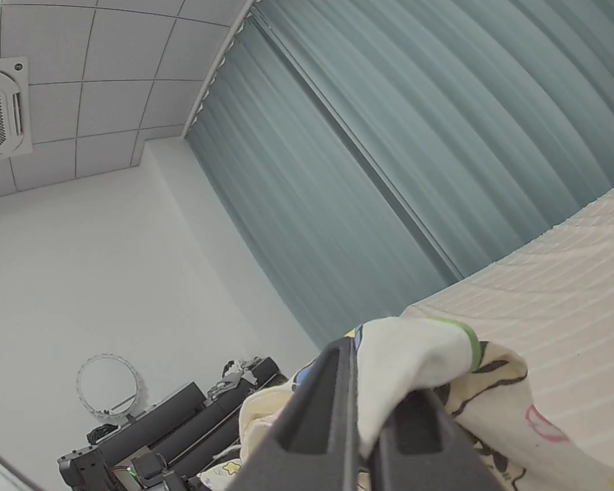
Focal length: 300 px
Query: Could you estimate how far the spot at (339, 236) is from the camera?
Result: about 2151 millimeters
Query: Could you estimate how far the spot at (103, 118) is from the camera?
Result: about 2183 millimeters
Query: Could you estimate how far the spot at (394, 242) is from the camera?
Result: about 1874 millimeters
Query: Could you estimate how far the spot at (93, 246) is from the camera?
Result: about 2478 millimeters
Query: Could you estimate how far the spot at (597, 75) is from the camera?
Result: about 820 millimeters
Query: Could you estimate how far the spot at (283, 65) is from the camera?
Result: about 1938 millimeters
